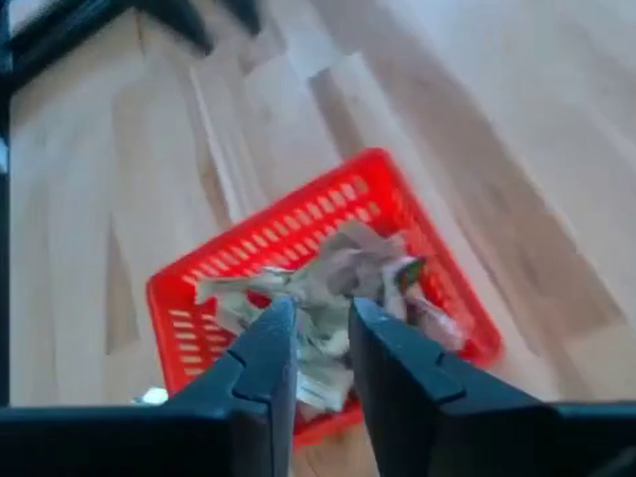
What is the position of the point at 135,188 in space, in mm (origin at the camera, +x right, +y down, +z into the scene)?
(-155, -42, 355)

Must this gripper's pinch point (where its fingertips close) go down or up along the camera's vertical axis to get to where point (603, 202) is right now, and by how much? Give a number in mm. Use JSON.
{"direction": "up", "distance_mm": 37}

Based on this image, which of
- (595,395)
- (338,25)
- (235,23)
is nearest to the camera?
(595,395)

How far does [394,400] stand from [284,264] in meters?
0.18

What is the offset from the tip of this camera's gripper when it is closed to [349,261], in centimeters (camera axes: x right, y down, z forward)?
(1.3, -0.7, 11.1)

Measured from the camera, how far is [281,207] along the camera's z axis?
0.23 m

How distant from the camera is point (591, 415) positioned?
0.04 m

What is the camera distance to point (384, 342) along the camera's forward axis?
0.08m

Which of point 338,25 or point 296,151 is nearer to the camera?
point 296,151

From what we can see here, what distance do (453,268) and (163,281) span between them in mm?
156

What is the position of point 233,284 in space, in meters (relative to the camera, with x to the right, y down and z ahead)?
(-0.049, 0.026, 0.245)

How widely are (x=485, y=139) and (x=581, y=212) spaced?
0.07 meters

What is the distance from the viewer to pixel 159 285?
23.9 cm

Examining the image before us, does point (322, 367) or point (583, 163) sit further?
point (583, 163)

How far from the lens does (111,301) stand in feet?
1.05

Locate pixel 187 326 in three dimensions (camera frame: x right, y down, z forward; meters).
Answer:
(-0.076, 0.051, 0.243)

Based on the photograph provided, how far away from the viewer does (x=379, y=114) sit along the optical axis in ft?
0.96

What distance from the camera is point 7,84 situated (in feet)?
1.58

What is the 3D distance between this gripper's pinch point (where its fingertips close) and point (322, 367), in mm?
108

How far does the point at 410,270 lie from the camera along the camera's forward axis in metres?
0.21

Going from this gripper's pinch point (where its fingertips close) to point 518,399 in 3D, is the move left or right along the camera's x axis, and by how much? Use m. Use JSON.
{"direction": "right", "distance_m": 0.025}

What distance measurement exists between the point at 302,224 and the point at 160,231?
0.14 m

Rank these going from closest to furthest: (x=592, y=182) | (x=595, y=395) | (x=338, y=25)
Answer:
(x=595, y=395) < (x=592, y=182) < (x=338, y=25)

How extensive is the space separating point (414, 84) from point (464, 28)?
0.05 meters

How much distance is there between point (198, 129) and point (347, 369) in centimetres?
24.0

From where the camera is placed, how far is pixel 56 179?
1.319 feet

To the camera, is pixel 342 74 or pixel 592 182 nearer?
pixel 592 182
